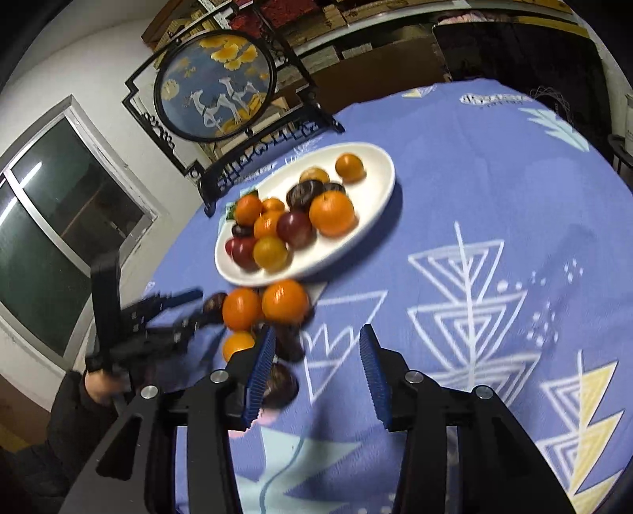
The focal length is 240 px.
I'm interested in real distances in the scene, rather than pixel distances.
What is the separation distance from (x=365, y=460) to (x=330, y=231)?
0.203 metres

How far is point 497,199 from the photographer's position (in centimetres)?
18.2

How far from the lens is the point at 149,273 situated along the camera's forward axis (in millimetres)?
1192

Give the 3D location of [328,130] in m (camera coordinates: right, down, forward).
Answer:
(0.026, -0.356, 0.551)

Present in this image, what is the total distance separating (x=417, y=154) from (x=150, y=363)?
406 millimetres

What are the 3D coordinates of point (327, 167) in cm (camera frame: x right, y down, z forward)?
(1.4, -15.9, 35.6)

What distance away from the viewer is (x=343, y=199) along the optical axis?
0.234 meters

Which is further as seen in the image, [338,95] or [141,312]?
[338,95]

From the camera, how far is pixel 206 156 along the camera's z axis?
148.1 centimetres

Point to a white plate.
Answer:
[376,189]

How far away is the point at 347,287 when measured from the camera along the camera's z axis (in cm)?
21.7

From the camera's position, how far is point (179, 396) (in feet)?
0.221

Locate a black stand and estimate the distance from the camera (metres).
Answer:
(216, 86), 0.420 metres

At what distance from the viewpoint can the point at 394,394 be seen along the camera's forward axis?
0.236 feet

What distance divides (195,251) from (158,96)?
41.9 cm

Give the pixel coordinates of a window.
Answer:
[51,222]

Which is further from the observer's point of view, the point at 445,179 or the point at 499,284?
the point at 445,179

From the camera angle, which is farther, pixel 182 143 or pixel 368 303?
pixel 182 143

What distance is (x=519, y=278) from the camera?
0.134 meters

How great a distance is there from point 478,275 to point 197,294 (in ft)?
1.055
